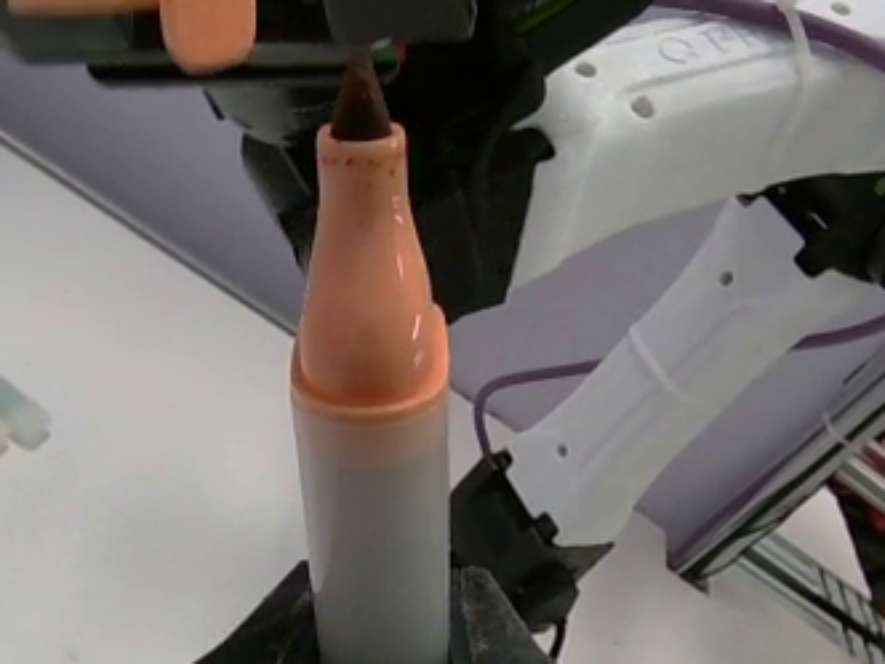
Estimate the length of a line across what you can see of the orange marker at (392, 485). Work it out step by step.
Actual size ≈ 1.4 cm
Endpoints: (302, 485), (449, 485)
Apparent size = 449 - 302 = 147 px
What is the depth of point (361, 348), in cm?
8.9
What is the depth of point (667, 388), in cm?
49.3
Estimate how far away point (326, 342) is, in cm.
9.0
